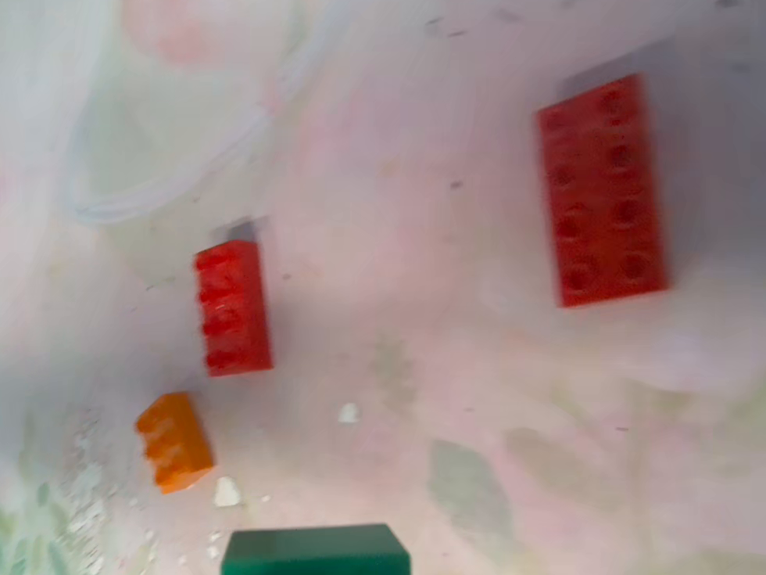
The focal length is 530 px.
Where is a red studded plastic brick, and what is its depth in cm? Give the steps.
Position in the image: (594, 128)
Edges: (588, 91), (614, 298)
Apparent span = sqrt((614 - 588)**2 + (298 - 91)**2) = 209 px
Actual span ~ 6.3 cm
Depth = focal length * actual span / apparent span = 530 * 6.3 / 209 = 16.0 cm
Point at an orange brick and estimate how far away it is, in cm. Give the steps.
Position in the image: (177, 451)
Edges: (157, 399), (190, 485)
Apparent span = sqrt((190 - 157)**2 + (485 - 399)**2) = 92 px
Actual span ~ 5.1 cm
Depth = focal length * actual span / apparent span = 530 * 5.1 / 92 = 29.4 cm
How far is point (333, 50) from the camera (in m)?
0.253
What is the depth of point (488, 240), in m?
0.213
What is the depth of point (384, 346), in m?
0.244
